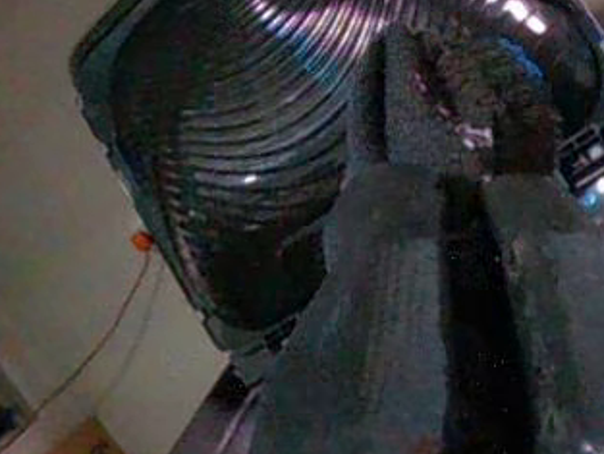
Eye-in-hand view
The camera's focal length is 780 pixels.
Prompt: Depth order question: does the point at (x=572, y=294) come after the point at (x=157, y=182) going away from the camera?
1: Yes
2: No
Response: 2

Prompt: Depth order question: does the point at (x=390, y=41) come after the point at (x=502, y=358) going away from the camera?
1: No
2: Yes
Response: 2

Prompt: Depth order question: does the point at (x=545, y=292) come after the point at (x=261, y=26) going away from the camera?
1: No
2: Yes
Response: 1

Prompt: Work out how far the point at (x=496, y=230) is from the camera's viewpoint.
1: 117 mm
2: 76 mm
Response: 2

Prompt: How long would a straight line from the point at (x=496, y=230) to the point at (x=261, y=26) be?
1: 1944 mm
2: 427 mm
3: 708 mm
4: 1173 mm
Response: 3

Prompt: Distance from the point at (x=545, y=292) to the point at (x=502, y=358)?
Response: 7 mm

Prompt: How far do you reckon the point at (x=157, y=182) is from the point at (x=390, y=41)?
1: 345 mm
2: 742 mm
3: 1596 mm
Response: 2

